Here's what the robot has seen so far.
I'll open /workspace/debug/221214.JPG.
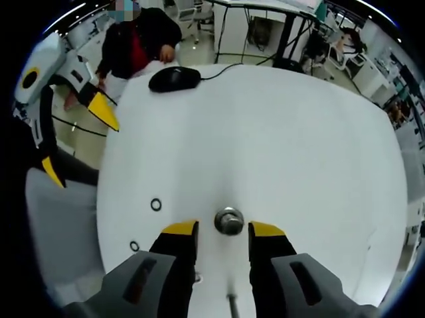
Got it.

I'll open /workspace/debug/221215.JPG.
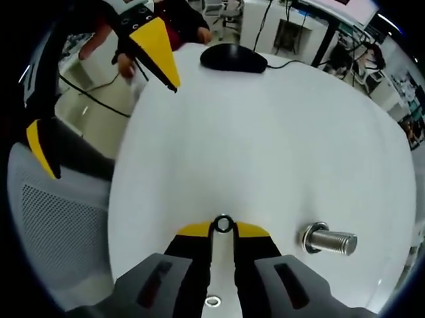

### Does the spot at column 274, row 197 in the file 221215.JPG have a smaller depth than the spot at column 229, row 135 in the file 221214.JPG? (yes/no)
Yes.

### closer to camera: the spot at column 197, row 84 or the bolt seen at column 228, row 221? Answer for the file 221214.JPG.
The bolt seen at column 228, row 221.

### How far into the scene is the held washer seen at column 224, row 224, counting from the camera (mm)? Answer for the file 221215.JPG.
124 mm.

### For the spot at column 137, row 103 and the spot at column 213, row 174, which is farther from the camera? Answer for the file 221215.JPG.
The spot at column 137, row 103.

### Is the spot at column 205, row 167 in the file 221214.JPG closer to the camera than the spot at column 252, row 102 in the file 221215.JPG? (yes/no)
No.

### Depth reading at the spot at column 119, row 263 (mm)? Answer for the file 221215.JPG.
107 mm.

